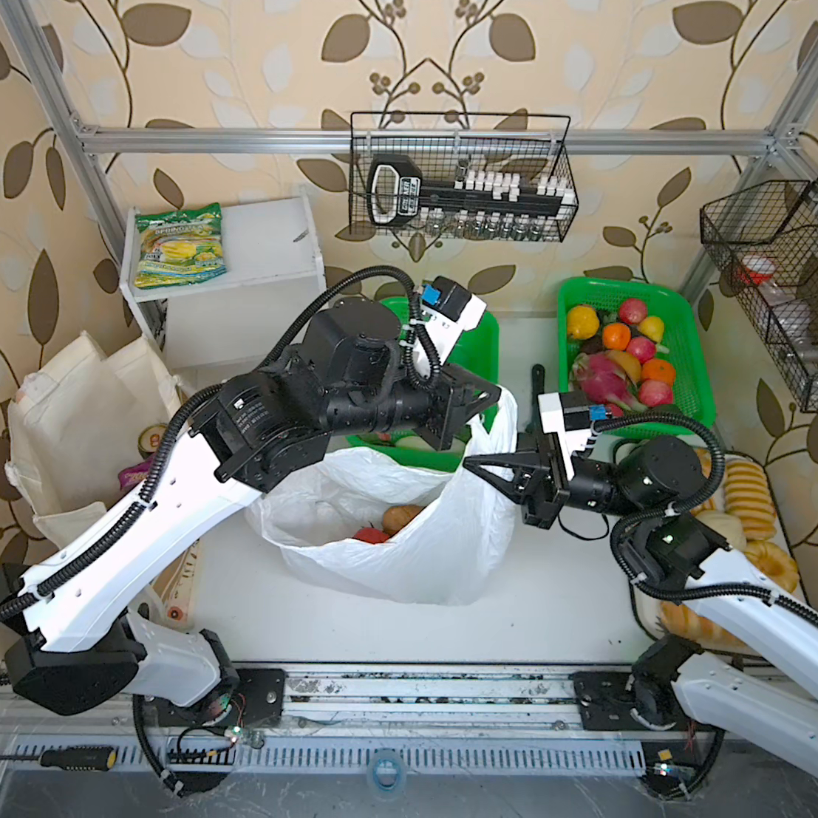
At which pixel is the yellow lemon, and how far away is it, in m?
(583, 321), 1.096 m
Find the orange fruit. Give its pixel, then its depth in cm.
(616, 335), 110.6 cm
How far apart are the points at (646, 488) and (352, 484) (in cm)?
35.5
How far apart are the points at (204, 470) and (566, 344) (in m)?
0.837
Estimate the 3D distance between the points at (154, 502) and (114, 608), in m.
0.091
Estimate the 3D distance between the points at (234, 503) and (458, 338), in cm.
23.4
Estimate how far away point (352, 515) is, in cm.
90.6
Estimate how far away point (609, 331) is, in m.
1.118
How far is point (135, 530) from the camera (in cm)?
39.4
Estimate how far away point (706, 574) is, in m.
0.523
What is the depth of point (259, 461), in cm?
39.3
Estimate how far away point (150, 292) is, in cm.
79.0
